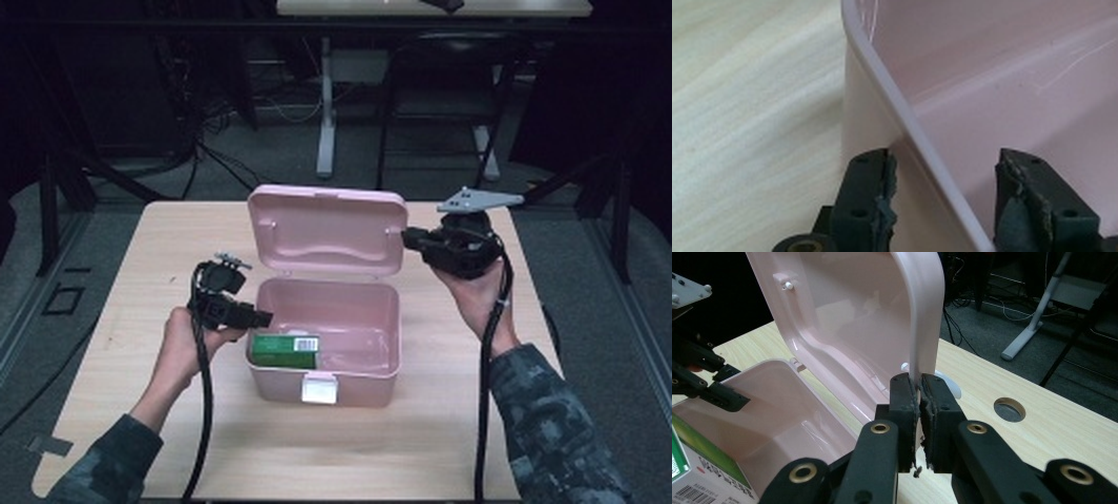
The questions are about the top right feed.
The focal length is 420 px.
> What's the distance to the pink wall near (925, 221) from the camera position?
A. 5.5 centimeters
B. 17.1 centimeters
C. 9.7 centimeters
C
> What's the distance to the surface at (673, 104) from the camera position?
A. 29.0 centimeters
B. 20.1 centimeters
B
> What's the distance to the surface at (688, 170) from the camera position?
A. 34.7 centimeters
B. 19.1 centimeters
B
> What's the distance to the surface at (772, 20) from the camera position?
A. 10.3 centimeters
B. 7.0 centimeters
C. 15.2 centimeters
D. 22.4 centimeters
D
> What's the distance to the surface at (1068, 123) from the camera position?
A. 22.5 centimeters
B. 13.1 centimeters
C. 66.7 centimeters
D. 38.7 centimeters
A
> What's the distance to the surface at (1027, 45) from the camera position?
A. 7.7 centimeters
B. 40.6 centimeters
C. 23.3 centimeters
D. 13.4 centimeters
C
